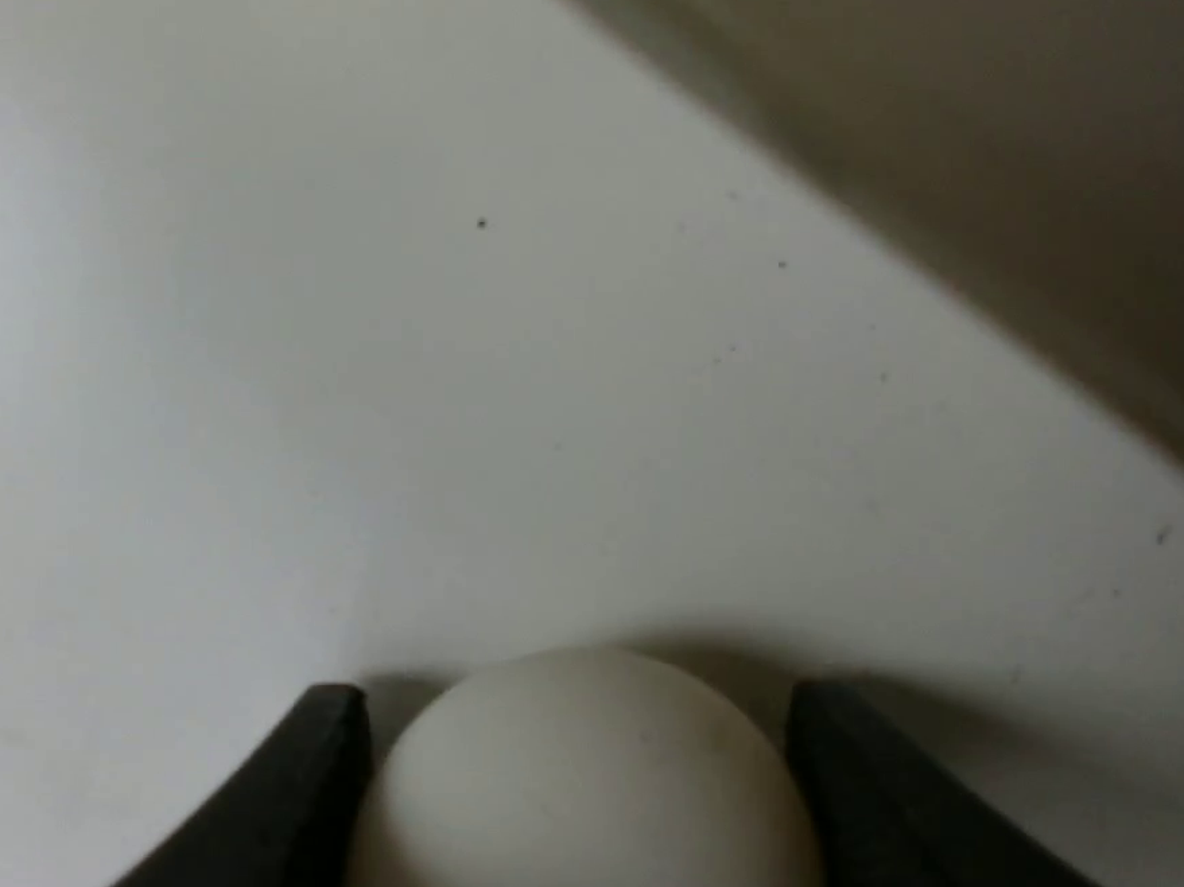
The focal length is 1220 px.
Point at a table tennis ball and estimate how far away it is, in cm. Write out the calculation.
Pixel: (583, 798)
Edge pixels: (372, 785), (794, 785)
Span in pixels = 794 - 372 = 422 px
Actual span ~ 3.4 cm
Distance = focal length * actual span / span in pixels = 1220 * 3.4 / 422 = 9.8 cm
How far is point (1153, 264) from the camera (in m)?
0.111
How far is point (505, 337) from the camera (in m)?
0.113
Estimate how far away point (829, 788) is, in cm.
9.7
